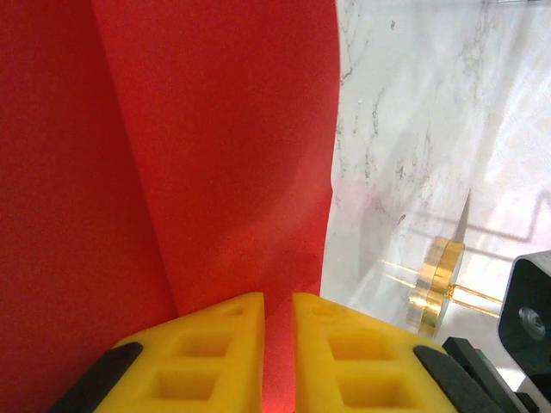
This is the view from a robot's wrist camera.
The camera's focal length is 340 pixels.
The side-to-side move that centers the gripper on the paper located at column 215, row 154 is 14 mm left.
